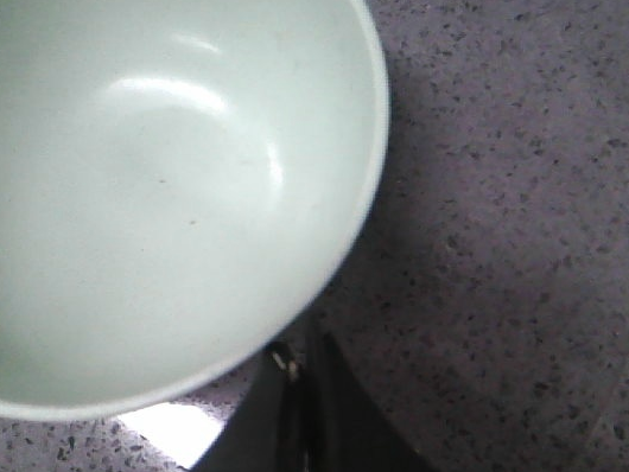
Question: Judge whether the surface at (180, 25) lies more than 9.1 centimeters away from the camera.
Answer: Yes.

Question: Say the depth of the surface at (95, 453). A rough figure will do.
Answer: 0.16 meters.

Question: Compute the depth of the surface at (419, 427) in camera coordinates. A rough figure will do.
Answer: 0.16 meters.

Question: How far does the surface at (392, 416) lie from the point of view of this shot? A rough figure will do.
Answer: 0.16 meters.

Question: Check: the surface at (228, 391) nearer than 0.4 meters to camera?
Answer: Yes.

